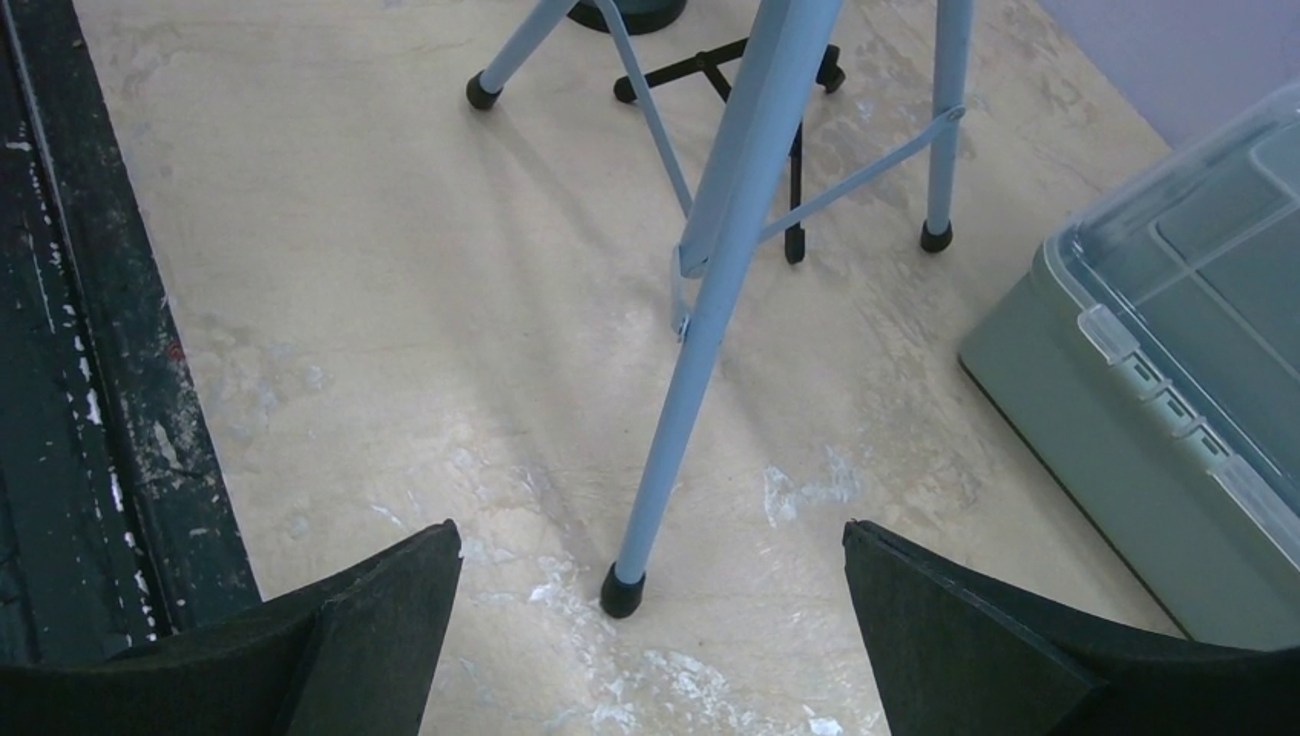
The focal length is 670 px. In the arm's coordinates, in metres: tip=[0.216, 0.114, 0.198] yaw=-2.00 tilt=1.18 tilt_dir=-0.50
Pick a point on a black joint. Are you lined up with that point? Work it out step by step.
Black joint: at (620, 597)
Spot straight below the gripper: (586, 620)
Gap right in the picture ≈ 0.014 m
Gap up in the picture ≈ 0.008 m
Picture right, in the arm's axes = (cos(yaw), sin(yaw)) = (cos(-2.00), sin(-2.00)) = (-0.416, -0.909)
Picture up, in the arm's axes = (-sin(yaw), cos(yaw)) = (0.909, -0.416)
Move = gap right · picture right + gap up · picture up = 0.014 · (-0.416, -0.909) + 0.008 · (0.909, -0.416) = (0.001, -0.016) m
New position = tip + move = (0.216, 0.114) + (0.001, -0.016) = (0.217, 0.098) m
Distance to move = √(0.001² + (-0.016)²) = 0.016 m
Lined up (within 0.02 m)? 0.016 < 0.02, so yes
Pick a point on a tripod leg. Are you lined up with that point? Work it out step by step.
Tripod leg: at (756, 167)
Spot straight below the gripper: (586, 620)
Gap right in the picture ≈ 0.031 m
Gap up in the picture ≈ 0.108 m
Picture right, in the arm's axes = (cos(yaw), sin(yaw)) = (cos(-2.00), sin(-2.00)) = (-0.416, -0.909)
Picture up, in the arm's axes = (-sin(yaw), cos(yaw)) = (0.909, -0.416)
Move = gap right · picture right + gap up · picture up = 0.031 · (-0.416, -0.909) + 0.108 · (0.909, -0.416) = (0.085, -0.073) m
New position = tip + move = (0.216, 0.114) + (0.085, -0.073) = (0.301, 0.041) m
Distance to move = √(0.085² + (-0.073)²) = 0.112 m
Lined up (within 0.02 m)? 0.112 ≥ 0.02, so no
